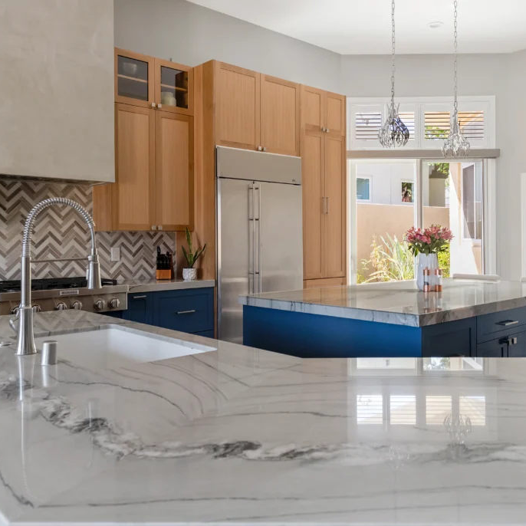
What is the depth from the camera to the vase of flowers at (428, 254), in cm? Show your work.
Edge pixels: (432, 224), (432, 291)
Physical size across the view ≈ 40.1 cm
Size in the image = 291 - 224 = 67 px
Focal length ≈ 540 px
Distance = focal length * physical size / size in the image = 540 * 40.1 / 67 = 323.2 cm
